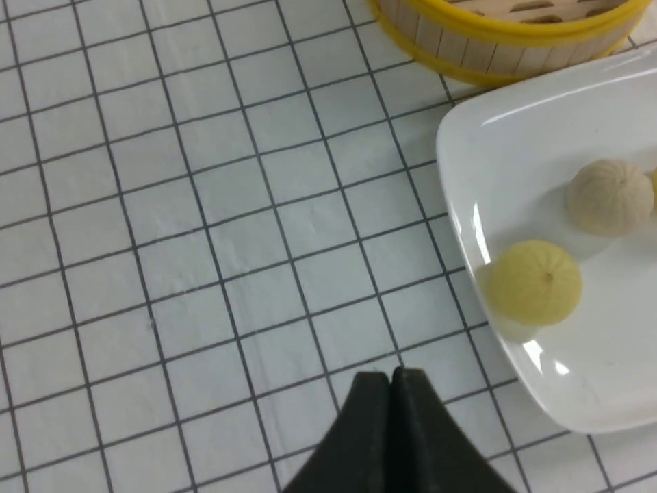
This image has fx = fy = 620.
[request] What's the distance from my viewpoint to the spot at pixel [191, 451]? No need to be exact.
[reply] Roughly 39 cm.
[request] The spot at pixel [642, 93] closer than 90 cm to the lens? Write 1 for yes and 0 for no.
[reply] 1
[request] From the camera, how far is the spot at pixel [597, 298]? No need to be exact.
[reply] Maybe 39 cm.
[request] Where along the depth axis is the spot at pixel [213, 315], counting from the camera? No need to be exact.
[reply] Depth: 41 cm.
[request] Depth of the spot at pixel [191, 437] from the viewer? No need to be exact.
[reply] Depth: 39 cm.
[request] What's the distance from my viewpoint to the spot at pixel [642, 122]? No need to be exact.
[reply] Estimated at 42 cm.
